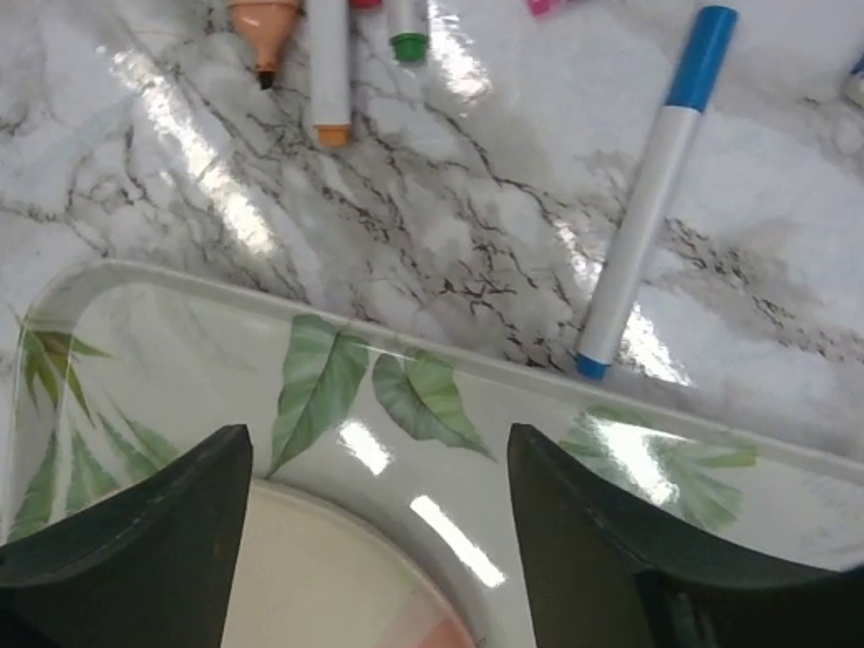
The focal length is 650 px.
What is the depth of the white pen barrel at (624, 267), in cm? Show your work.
True span: about 8.6 cm
Edges: (591, 359), (682, 108)
Apparent span = sqrt((682 - 591)^2 + (359 - 108)^2) = 267 px
Depth = focal length * true span / apparent span = 650 * 8.6 / 267 = 20.9 cm
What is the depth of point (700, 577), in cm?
6.3
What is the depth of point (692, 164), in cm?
21.6
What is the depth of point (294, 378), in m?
0.247
